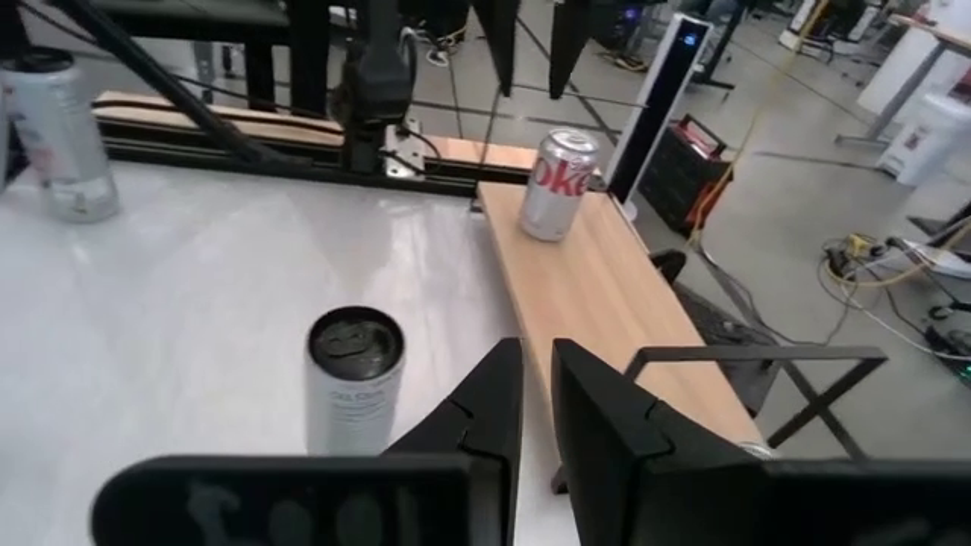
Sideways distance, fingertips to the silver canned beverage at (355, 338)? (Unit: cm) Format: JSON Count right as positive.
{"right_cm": -9}
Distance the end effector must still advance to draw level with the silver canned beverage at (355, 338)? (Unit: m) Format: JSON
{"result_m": 0.16}
